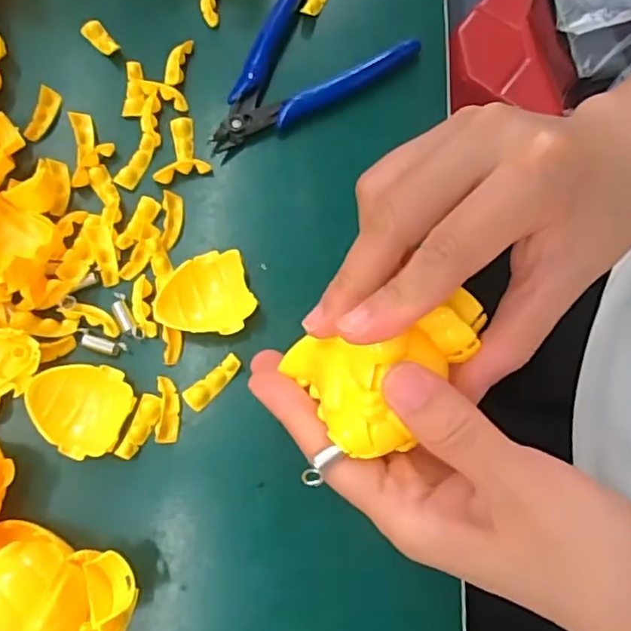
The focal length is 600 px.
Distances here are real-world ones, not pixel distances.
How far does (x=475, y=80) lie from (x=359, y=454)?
536 mm

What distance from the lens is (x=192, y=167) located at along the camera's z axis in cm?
30.4

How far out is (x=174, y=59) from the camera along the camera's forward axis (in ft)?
1.051

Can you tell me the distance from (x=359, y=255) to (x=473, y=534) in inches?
3.68

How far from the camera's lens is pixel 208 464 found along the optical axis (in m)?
0.269

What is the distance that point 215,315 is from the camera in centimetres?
27.5

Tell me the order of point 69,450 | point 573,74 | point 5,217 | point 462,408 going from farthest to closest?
point 573,74
point 5,217
point 69,450
point 462,408

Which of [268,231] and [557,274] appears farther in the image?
[268,231]

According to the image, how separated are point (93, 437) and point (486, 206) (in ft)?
0.626

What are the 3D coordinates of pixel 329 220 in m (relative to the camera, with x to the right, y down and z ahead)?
(0.007, -0.047, 0.293)

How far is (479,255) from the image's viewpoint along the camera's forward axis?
0.593 ft

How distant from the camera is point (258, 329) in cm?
28.8

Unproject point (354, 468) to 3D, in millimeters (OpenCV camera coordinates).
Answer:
(13, 51, 206)

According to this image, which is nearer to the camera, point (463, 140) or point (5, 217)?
point (463, 140)

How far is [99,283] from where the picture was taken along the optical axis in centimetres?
28.7

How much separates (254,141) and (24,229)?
0.122 m

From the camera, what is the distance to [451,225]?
180 mm

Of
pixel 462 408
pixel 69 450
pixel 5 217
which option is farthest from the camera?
pixel 5 217

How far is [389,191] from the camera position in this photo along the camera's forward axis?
0.641ft

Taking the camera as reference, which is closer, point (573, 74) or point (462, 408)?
point (462, 408)

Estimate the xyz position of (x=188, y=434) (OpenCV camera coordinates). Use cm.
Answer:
(-5.7, 5.3, 27.2)

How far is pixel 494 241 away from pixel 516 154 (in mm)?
27
